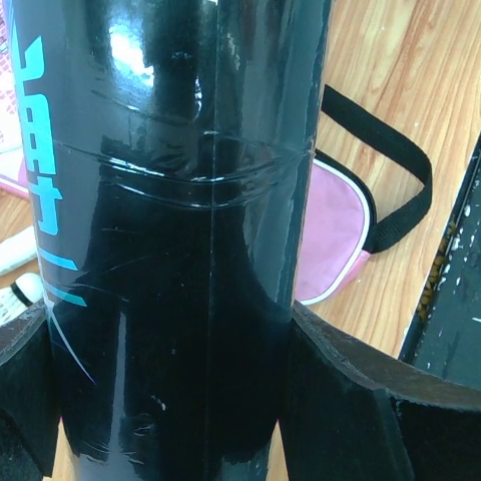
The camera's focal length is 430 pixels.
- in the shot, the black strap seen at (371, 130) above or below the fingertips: Above.
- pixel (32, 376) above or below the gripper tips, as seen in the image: Below.
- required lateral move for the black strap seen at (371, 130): Right.
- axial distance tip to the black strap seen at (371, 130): 18 cm.
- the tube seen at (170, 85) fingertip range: 9 cm.
